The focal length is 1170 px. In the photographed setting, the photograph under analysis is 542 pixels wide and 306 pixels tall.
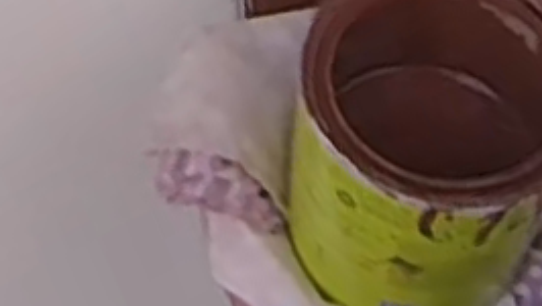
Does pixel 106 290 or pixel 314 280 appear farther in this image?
pixel 106 290

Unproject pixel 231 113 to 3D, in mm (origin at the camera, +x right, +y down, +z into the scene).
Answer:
(-16, -16, 465)

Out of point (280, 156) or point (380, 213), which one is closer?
point (380, 213)

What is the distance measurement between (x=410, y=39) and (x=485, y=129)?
6.7 centimetres

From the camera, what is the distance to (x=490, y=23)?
45.3 cm

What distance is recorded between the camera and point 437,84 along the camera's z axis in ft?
1.607

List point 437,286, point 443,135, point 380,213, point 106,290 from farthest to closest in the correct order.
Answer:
point 106,290 → point 443,135 → point 437,286 → point 380,213

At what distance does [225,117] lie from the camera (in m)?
0.464

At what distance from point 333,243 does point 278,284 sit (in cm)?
2.9

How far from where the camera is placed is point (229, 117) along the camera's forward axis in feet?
1.521

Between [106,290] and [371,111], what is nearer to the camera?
[371,111]

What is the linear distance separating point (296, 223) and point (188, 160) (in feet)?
0.196

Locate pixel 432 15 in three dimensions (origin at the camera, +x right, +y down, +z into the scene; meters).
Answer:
(0.062, -0.052, 0.447)

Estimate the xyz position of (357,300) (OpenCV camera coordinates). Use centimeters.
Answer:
(3.5, 6.1, 47.8)

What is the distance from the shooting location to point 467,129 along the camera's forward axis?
493 millimetres

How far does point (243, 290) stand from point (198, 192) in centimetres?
4.4

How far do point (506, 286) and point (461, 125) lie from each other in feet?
0.233

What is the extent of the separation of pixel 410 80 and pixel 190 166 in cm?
10.2

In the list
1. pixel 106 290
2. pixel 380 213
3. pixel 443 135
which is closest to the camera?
pixel 380 213

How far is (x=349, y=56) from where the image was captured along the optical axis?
44.4cm

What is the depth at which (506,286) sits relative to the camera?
0.496m

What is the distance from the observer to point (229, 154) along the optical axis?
1.505 ft

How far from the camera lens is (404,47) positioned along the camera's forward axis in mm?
448
